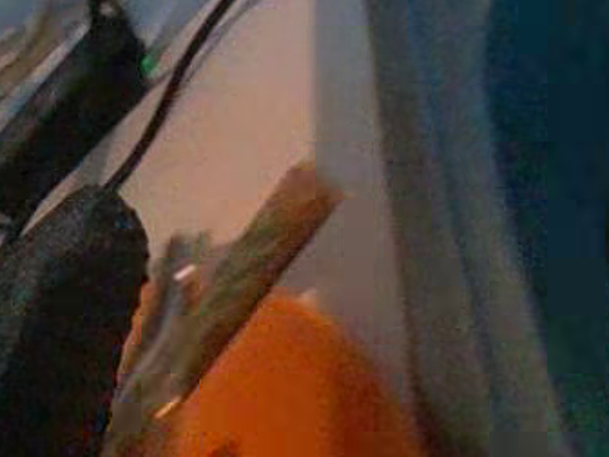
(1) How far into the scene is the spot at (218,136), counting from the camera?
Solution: Its depth is about 0.316m.
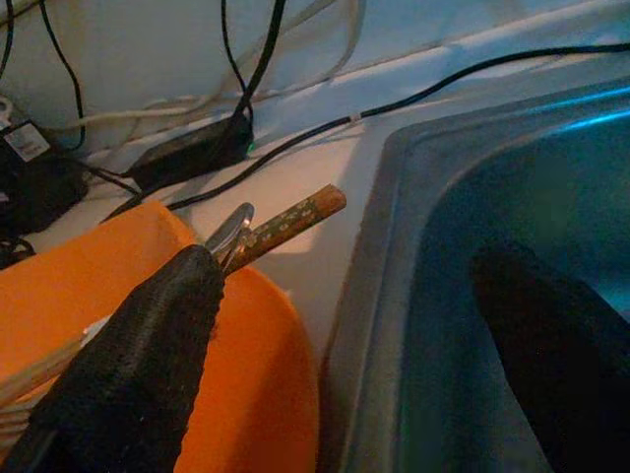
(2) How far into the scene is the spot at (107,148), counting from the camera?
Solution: Its depth is about 0.492m.
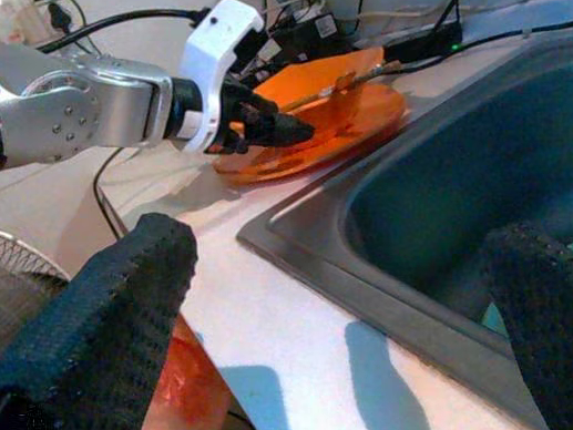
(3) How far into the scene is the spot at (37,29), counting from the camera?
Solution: Its depth is about 0.822m.
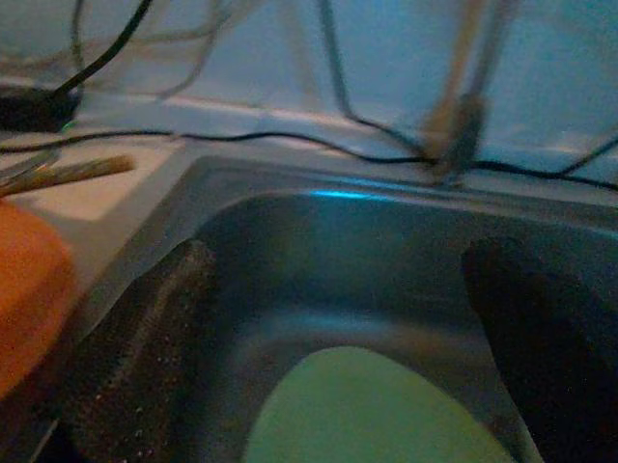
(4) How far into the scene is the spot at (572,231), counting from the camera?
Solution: Its depth is about 0.380m.
